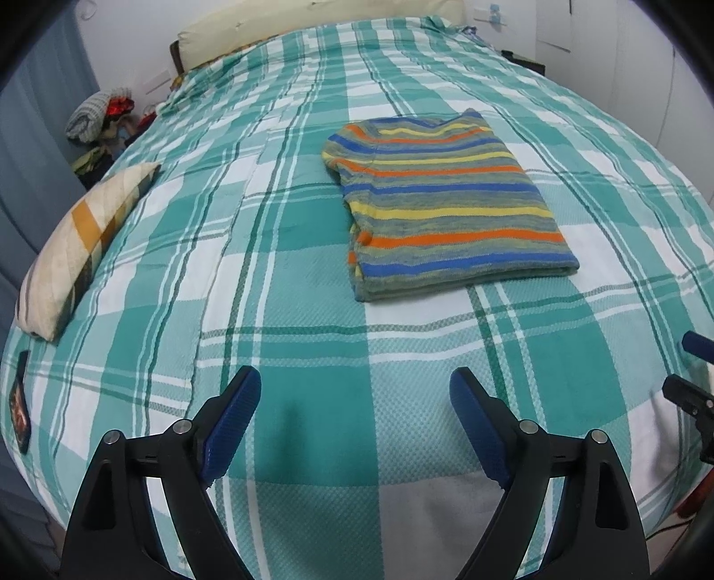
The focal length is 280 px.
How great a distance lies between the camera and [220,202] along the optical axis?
286mm

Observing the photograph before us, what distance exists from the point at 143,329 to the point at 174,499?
220 millimetres

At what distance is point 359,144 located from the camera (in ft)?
0.923

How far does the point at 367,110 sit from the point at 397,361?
411mm

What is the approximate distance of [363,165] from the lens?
0.247 meters

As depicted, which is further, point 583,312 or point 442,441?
point 583,312

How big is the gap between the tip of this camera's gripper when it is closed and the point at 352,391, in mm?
29

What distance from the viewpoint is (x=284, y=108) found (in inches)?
18.65

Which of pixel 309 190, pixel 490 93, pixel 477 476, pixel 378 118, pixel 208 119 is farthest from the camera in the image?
pixel 208 119

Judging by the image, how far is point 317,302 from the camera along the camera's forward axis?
190 mm

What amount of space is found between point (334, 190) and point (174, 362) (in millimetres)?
214

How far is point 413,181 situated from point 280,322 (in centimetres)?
16.6

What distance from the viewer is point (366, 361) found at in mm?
161

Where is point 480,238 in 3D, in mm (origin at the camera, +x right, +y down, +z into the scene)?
(96, -43, 189)

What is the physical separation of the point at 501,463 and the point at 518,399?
87 millimetres

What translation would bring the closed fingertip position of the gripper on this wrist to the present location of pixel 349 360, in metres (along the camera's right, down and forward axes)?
(-0.002, 0.004, 0.032)

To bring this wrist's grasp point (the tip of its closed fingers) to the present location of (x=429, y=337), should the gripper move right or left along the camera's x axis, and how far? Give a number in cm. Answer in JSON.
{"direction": "right", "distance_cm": 4.7}

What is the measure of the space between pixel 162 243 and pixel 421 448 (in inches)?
13.16

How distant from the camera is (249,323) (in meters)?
0.186

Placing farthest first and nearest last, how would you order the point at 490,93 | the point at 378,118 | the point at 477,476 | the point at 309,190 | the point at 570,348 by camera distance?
the point at 490,93 > the point at 378,118 > the point at 309,190 > the point at 570,348 > the point at 477,476

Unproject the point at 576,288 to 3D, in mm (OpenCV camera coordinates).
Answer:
(173, -5, 162)

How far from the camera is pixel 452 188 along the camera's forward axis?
219mm

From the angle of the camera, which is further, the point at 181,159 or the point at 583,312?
the point at 181,159

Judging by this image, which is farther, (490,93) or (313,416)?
(490,93)

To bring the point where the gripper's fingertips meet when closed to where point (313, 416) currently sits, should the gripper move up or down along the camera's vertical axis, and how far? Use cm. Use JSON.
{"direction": "down", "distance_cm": 3.4}

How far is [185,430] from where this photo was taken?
6.9cm

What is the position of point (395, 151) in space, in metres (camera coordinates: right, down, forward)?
(0.046, -0.160, 0.273)
